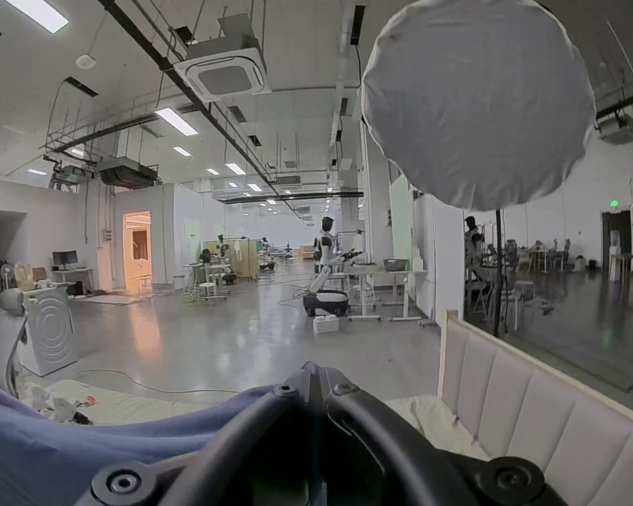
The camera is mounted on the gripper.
How far is the point at x=304, y=227 away from the point at x=442, y=228? I need it in cm. ~506 cm
So how far away from us is the point at x=304, y=227 in this picture? I need it in cm. ~761 cm
From where this photo was taken, how far away is the point at x=155, y=325? I need it in cm. ~369 cm
What depth would a depth sensor at the camera report for the point at x=442, y=228? I need it in cm. ~290 cm
Can you tell me whether the point at x=121, y=92 or the point at x=82, y=274 is closer to the camera? The point at x=121, y=92
how far apart the point at x=82, y=274 and the point at x=121, y=92
I need it in cm. ~479 cm
Depth of the point at x=386, y=295 from the viewer? I need it in cm. ~511 cm
Give the depth of the point at x=334, y=311 relative to the camera. I need it in cm. ~391 cm
